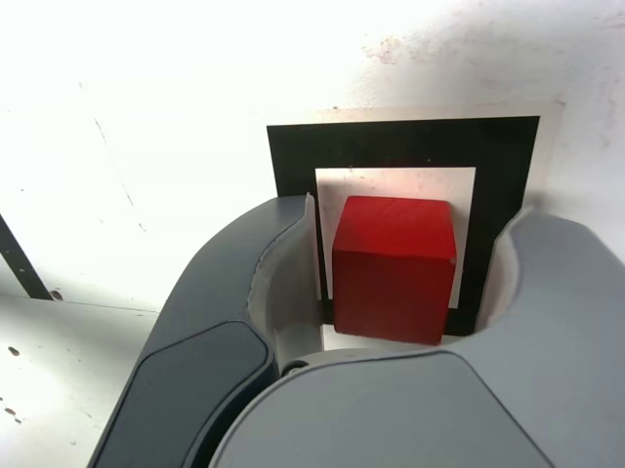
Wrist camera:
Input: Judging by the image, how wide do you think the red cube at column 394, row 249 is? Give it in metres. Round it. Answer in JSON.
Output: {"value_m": 0.04}
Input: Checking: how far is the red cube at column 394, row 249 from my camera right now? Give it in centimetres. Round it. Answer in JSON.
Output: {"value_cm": 12}
